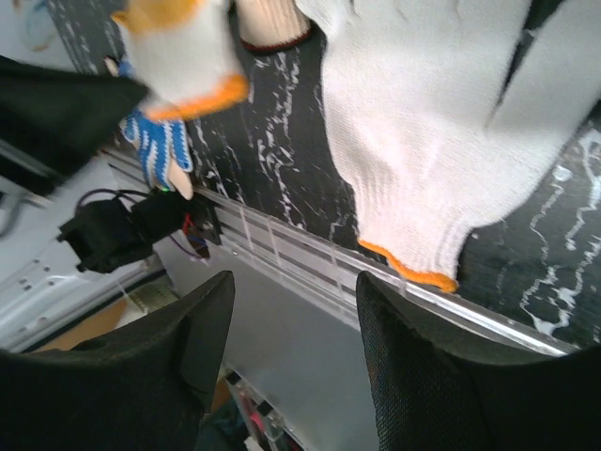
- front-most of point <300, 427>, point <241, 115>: point <241, 115>
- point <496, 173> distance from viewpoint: 0.180 meters
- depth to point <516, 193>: 0.180 meters
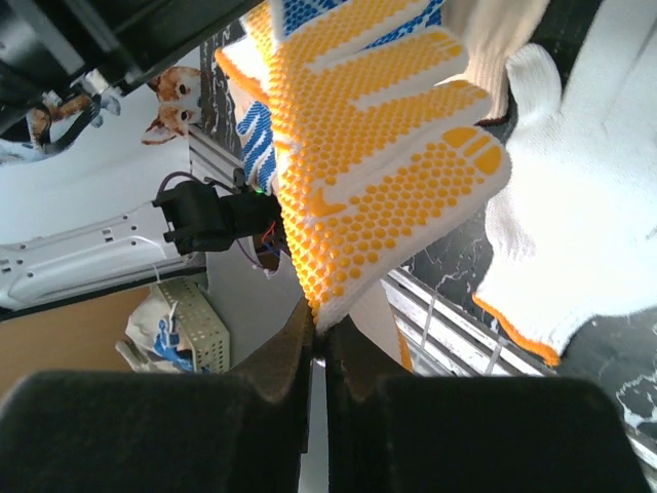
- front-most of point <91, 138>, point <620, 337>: point <620, 337>
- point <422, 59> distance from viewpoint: 0.133 meters
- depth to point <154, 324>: 0.867 meters
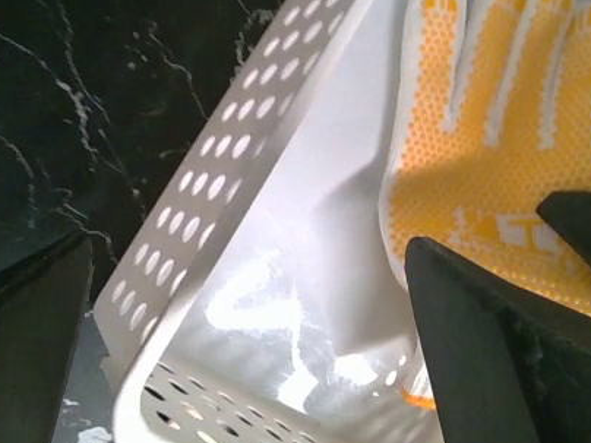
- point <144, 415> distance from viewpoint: 0.144 meters
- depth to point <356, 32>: 0.250 meters
